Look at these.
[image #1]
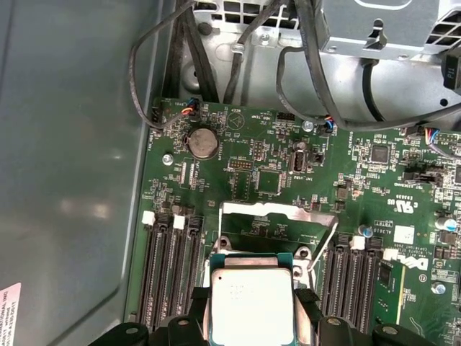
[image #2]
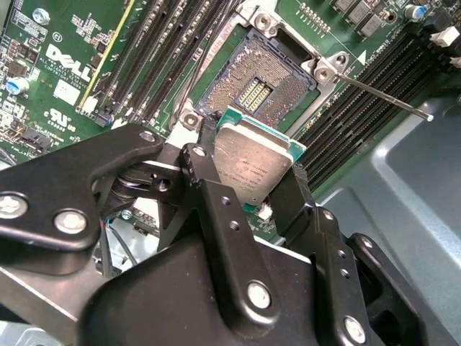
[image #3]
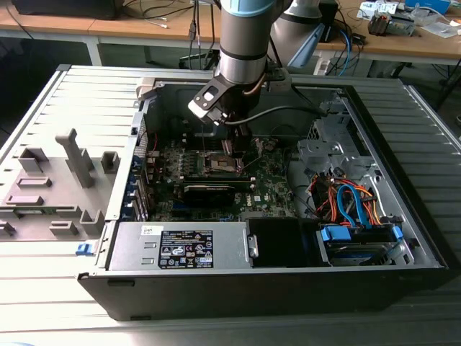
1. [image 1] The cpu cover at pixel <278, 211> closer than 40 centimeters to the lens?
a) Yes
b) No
a)
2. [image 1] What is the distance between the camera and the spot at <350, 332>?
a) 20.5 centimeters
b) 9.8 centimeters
b)
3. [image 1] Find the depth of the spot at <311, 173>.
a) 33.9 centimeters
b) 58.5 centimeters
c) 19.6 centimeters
c)
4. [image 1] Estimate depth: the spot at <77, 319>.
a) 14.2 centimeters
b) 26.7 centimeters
a)
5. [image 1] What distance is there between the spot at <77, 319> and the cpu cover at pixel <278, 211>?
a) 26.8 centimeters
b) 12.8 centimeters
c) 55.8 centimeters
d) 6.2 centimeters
b)
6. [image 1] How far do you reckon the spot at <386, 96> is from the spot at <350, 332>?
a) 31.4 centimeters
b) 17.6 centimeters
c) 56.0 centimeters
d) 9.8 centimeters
b)
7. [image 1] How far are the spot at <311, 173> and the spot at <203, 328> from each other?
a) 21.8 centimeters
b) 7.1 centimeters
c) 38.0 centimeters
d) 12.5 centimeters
d)
